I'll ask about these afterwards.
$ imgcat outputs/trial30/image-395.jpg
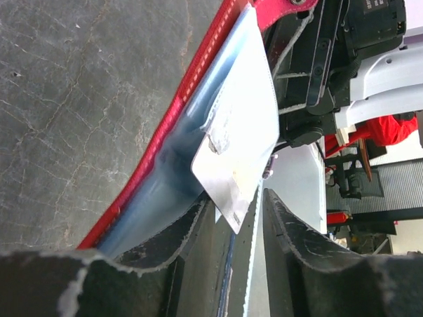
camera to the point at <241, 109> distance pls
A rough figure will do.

About 14 centimetres

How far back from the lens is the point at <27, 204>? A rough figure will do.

About 20 centimetres

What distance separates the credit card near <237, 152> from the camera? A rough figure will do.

About 14 centimetres

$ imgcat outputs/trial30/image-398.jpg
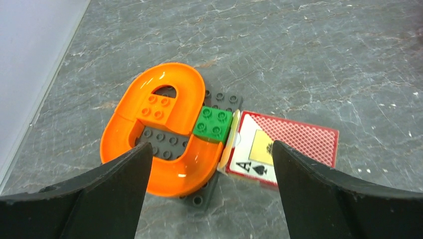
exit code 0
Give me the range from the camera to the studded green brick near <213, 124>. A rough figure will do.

About 21 centimetres

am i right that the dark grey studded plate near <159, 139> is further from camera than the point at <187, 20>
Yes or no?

No

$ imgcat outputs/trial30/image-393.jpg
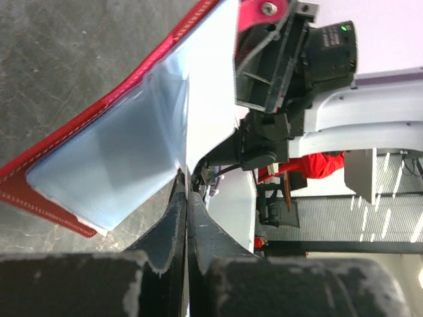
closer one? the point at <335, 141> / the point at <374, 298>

The point at <374, 298>

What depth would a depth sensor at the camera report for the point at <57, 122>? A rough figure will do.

About 21 centimetres

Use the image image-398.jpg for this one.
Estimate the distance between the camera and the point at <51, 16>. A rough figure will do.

About 40 centimetres

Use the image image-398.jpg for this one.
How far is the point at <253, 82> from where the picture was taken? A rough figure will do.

About 26 centimetres

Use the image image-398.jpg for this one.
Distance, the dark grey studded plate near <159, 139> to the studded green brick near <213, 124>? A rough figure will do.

About 6 centimetres

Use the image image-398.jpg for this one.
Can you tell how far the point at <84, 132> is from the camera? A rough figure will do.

About 27 centimetres

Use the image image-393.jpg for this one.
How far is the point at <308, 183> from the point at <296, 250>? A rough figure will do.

About 92 centimetres

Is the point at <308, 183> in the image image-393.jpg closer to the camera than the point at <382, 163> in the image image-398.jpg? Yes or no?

No

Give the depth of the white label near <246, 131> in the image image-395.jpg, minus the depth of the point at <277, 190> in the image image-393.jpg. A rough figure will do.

-373 centimetres

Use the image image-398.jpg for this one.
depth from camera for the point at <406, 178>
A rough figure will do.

About 19 centimetres

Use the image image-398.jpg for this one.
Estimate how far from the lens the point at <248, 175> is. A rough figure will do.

About 19 centimetres

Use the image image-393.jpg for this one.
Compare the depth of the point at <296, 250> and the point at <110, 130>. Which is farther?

The point at <296, 250>

